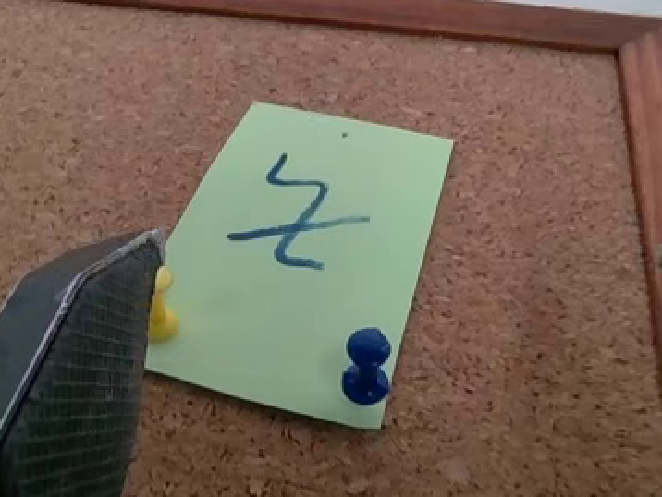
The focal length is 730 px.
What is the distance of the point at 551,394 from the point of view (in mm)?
131

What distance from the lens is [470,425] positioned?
12.7 centimetres

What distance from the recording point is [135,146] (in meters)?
0.17

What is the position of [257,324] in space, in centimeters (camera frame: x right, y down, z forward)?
(-1.4, 1.4, 13.8)

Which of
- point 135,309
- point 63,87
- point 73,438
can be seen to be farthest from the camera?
point 63,87

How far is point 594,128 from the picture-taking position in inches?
7.00

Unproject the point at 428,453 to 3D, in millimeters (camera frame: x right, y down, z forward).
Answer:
(16, 34, 123)

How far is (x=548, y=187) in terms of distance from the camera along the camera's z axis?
164 millimetres

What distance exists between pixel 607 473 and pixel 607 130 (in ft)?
0.29

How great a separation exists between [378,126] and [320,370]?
68mm

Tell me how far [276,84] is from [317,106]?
0.045ft

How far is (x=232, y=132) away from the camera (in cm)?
17.3

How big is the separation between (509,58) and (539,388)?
10.1cm

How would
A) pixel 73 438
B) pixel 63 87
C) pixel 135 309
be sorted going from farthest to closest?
1. pixel 63 87
2. pixel 135 309
3. pixel 73 438

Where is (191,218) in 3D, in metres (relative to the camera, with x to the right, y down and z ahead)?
(-0.030, -0.006, 0.154)

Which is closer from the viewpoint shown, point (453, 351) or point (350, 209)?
point (453, 351)

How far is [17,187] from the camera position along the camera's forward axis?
6.23 inches

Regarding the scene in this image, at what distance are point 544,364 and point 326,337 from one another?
0.131 ft

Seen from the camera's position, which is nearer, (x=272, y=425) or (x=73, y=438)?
(x=73, y=438)

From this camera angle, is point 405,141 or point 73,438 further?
point 405,141

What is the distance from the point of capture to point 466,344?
0.14 metres

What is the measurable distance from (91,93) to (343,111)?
6.4cm

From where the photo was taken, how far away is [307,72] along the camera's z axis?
0.19 meters
